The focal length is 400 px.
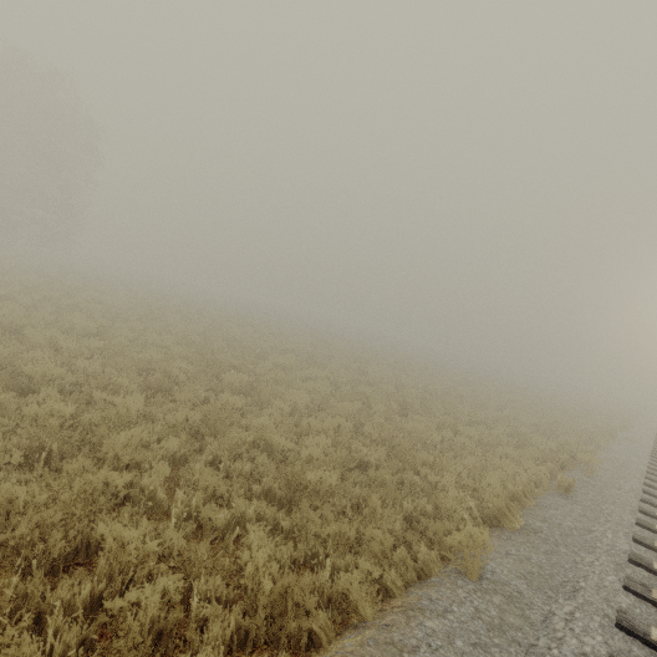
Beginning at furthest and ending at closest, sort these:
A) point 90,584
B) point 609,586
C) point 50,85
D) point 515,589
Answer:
point 50,85 > point 609,586 > point 515,589 > point 90,584

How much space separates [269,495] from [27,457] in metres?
3.36

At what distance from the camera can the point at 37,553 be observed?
3.86m

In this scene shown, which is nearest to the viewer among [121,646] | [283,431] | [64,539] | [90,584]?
[121,646]

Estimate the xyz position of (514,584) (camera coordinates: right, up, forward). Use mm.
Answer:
(2217, -3036, 4989)

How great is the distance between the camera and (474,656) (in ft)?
12.1

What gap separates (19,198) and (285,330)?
27.2m

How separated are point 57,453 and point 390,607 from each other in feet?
15.2

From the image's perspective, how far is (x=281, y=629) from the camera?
387 cm

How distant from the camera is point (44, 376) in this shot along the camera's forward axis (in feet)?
25.1

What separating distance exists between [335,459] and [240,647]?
4.00 metres

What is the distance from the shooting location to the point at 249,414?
9889mm

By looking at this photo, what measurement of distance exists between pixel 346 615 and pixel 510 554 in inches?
107

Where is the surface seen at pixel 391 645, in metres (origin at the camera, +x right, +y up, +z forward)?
(0.54, -2.73, 3.64)

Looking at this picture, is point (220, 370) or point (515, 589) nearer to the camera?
point (515, 589)

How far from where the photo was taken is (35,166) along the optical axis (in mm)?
33457

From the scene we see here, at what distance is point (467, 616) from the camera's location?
13.8 feet

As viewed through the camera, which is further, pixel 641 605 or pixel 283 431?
pixel 283 431

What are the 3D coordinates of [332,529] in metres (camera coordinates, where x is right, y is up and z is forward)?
(0.05, -2.47, 5.10)

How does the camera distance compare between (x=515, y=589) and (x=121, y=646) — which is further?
(x=515, y=589)

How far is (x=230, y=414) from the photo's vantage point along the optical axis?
8.10 m
